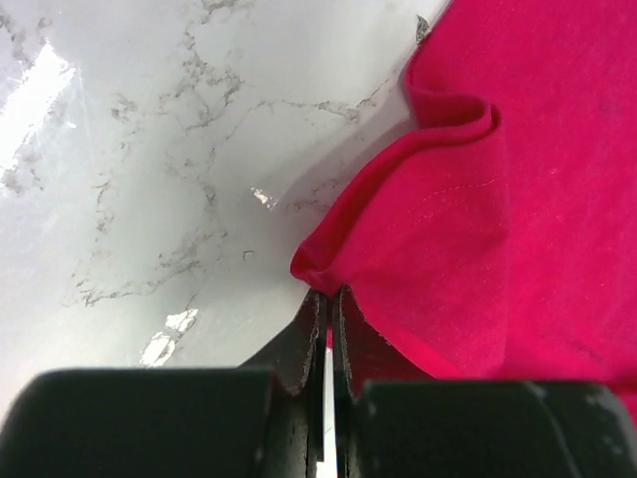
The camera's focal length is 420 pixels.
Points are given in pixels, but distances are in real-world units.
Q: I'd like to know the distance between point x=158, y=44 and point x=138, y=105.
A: about 1.7 cm
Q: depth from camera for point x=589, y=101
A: about 18.2 cm
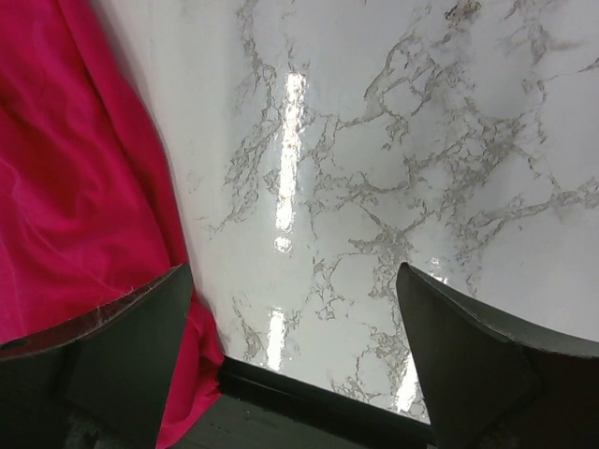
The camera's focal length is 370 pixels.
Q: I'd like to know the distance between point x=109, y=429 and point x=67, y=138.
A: about 18.7 cm
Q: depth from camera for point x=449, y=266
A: about 19.1 cm
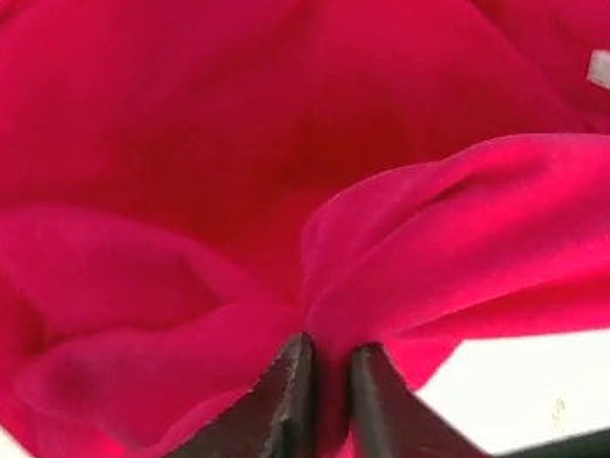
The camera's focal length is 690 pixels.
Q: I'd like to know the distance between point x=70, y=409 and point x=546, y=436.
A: about 22.3 cm
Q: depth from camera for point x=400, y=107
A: about 31.6 cm
